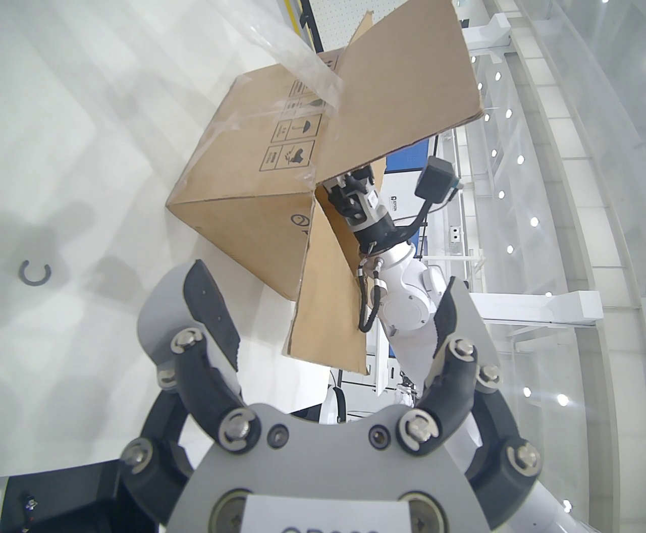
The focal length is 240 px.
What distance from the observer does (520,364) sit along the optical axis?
18.692 ft

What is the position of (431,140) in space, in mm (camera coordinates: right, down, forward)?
(1156, -1431, 2693)

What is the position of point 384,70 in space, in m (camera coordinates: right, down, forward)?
(0.046, -0.163, 0.194)

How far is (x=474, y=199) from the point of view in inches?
256.51

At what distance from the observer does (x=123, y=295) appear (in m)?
0.201

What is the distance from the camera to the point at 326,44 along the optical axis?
1947mm

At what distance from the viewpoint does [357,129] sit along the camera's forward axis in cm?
18.4

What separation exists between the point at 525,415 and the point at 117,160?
759.0cm

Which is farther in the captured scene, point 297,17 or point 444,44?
point 297,17

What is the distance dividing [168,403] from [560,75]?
795.0cm

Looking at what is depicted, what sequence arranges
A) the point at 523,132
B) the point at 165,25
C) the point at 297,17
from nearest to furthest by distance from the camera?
the point at 165,25
the point at 297,17
the point at 523,132

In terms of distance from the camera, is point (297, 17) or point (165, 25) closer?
point (165, 25)

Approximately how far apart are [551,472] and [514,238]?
511.4 cm

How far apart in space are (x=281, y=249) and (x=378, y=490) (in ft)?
0.797

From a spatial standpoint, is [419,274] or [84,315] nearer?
[84,315]

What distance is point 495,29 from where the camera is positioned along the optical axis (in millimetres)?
4895

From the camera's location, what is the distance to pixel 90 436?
0.172 meters

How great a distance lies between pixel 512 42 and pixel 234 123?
27.327 feet

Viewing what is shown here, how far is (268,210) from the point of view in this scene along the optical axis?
21.1cm

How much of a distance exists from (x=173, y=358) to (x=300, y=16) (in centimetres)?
260.9

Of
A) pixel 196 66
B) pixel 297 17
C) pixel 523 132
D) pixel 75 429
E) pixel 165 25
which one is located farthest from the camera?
pixel 523 132

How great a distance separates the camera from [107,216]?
18.9 centimetres

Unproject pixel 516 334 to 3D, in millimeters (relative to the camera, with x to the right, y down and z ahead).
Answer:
(4805, 1753, 6023)
